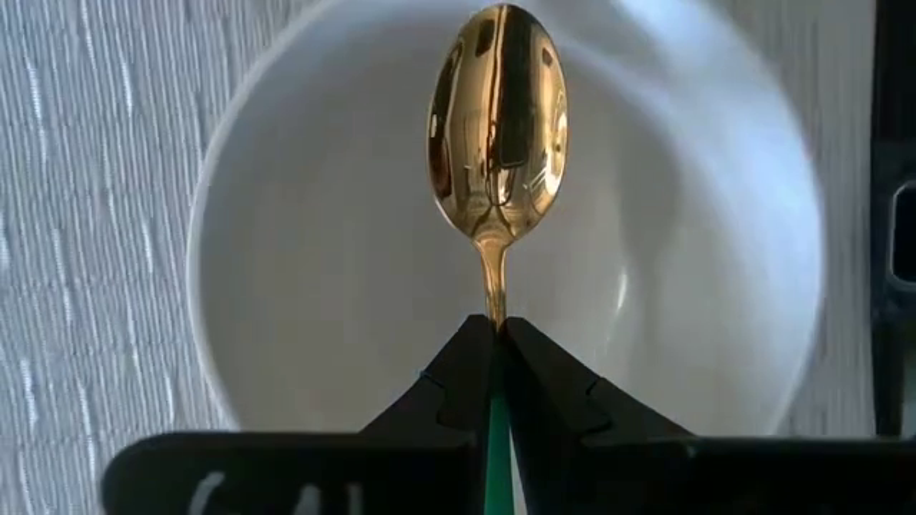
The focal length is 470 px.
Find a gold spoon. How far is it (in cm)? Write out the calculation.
Location: (498, 116)
Edges: (430, 166), (564, 166)
Span in the image = 564 − 430 = 134 px
Physical span ≈ 3.1 cm
Depth = focal length × physical span / span in the image = 470 × 3.1 / 134 = 10.9 cm
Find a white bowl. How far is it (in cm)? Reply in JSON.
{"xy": [299, 286], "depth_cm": 16.6}
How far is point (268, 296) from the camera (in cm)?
16.2
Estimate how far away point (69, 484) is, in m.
0.159
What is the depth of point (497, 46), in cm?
10.1
